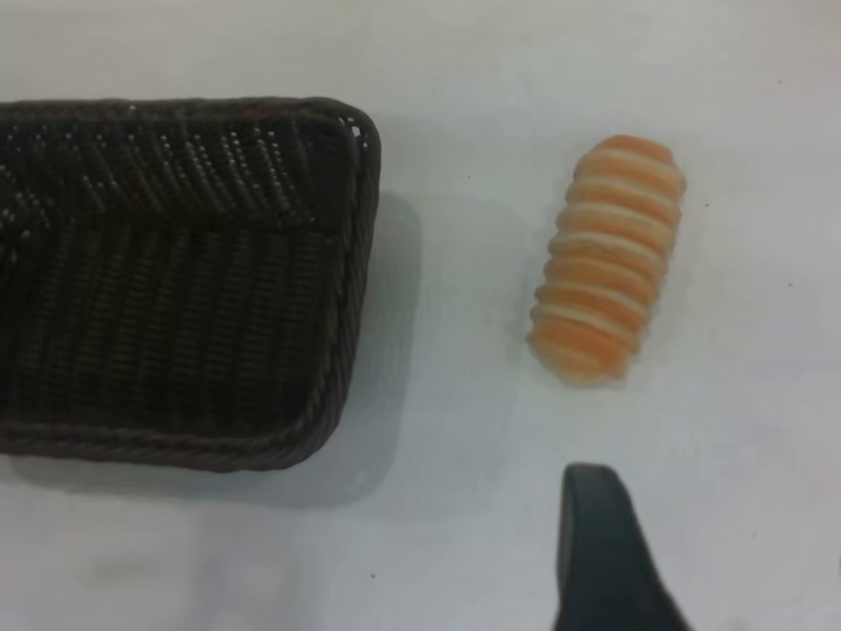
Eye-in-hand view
Query: What would you say the width of the bread at pixel (607, 276) is? (Unit: centimetres)
Result: About 6.2 centimeters, judging by the image.
Query: How far is the bread at pixel (607, 276) to the basket at pixel (358, 251)? (Unit: centimetres)
Result: Around 12.9 centimeters.
Query: How far does the bread at pixel (607, 276) extend at its longest? (Unit: centimetres)
Result: About 14.4 centimeters.
